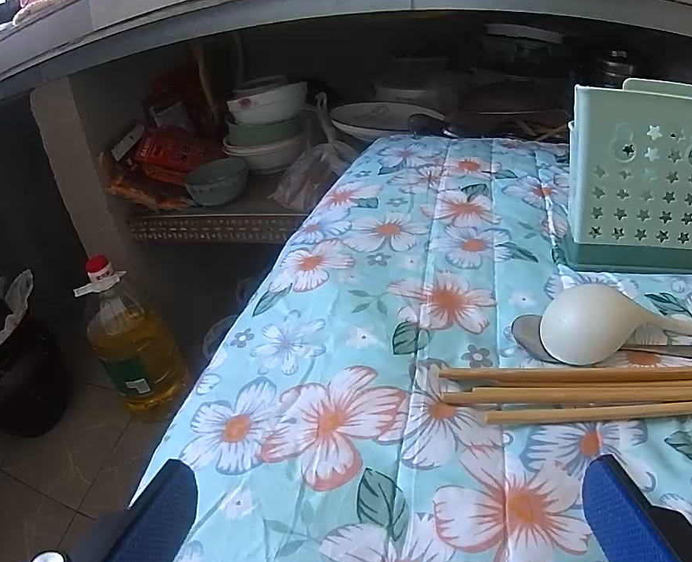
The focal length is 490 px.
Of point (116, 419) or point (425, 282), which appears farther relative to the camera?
point (116, 419)

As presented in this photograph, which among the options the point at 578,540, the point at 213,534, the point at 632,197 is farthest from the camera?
the point at 632,197

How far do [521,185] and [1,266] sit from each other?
135.5 cm

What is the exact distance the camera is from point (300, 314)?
0.320 m

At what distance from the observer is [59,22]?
547 mm

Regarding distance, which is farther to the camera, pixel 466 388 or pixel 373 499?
pixel 466 388

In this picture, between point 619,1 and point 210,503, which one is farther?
point 619,1

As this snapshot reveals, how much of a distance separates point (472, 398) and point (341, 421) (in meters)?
0.070

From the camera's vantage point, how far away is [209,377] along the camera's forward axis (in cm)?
30.1

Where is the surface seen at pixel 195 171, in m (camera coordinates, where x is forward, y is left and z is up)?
(0.825, 0.271, 0.199)

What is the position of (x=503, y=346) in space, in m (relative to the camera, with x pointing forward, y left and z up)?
(0.285, -0.096, -0.039)

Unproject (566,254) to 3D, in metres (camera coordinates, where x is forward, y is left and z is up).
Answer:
(0.359, -0.175, 0.024)

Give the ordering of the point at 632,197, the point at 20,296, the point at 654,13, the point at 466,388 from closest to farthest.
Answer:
the point at 466,388 → the point at 632,197 → the point at 654,13 → the point at 20,296

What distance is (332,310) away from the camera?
1.038 ft

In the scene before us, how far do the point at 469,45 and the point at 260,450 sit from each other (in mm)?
866

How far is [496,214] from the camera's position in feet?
1.337

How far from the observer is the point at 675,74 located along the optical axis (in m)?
0.577

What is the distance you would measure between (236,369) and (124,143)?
26.94 inches

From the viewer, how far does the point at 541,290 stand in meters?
0.322

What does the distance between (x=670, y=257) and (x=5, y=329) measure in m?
1.045

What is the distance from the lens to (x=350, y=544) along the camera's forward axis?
0.185m

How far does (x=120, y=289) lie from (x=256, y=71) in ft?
2.063

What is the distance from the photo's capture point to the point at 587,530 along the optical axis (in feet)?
0.560
